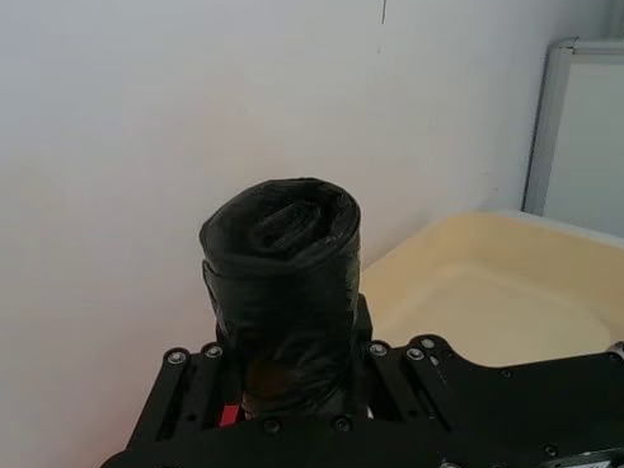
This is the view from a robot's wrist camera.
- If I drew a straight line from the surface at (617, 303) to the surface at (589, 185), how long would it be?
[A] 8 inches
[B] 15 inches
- B
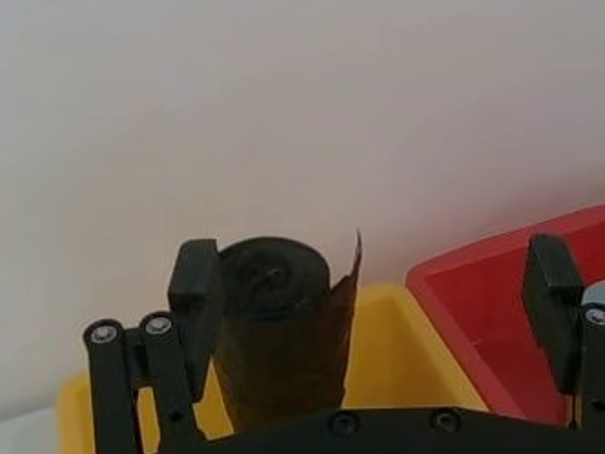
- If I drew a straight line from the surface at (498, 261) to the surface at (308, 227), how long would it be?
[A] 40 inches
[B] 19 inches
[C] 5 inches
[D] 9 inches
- C
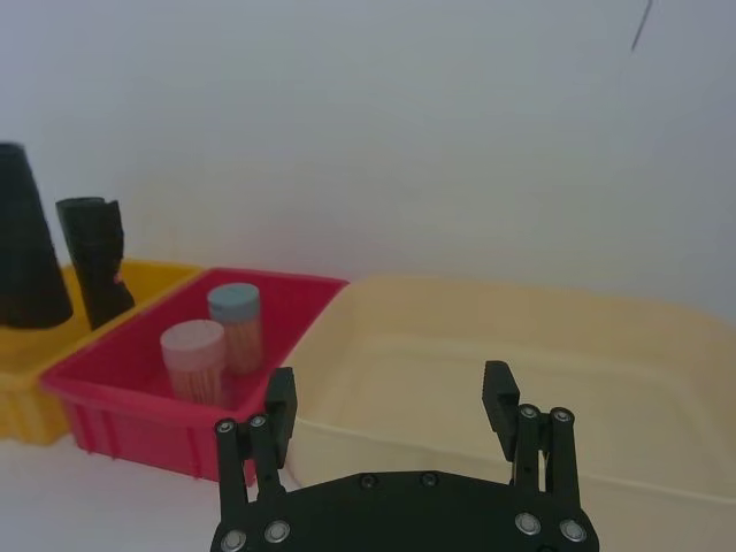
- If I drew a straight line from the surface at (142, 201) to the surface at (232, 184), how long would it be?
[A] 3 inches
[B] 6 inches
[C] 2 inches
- B
